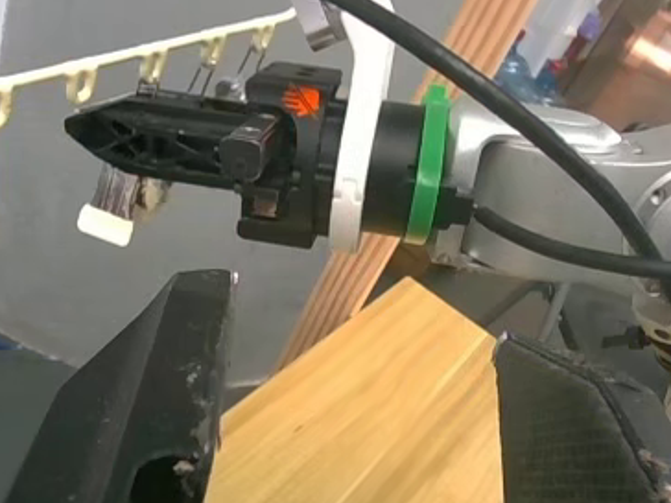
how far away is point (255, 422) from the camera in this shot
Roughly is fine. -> 54 cm
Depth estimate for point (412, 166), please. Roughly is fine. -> 25 cm
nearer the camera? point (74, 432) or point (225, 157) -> point (74, 432)
